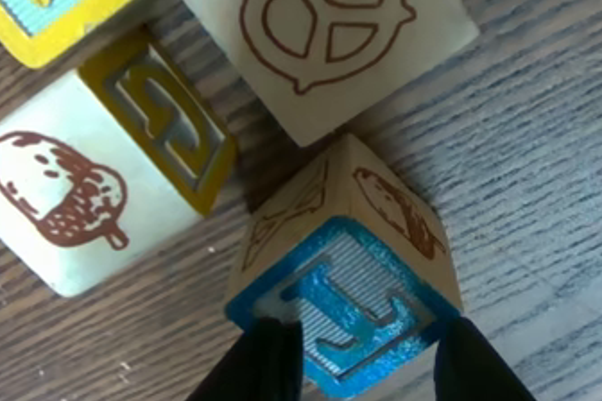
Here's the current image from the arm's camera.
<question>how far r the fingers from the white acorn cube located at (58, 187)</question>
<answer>About 0.05 m straight-line.</answer>
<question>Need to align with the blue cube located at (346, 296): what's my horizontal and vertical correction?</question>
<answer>The move is 0.00 m right and 0.01 m up.</answer>
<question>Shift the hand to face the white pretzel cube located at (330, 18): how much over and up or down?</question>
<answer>Translate 0.00 m left and 0.05 m up.</answer>
